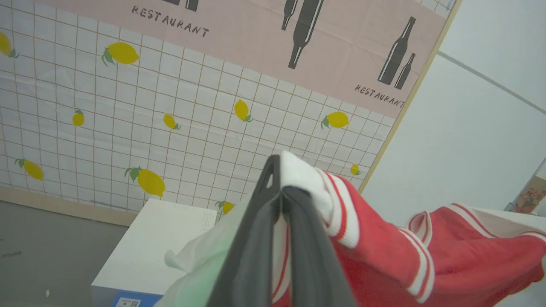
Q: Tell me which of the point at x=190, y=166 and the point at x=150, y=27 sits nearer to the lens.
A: The point at x=150, y=27.
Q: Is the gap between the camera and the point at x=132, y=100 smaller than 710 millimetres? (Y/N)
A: Y.
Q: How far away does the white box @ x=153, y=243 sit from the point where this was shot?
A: 527 millimetres.
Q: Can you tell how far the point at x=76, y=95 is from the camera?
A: 514 millimetres.
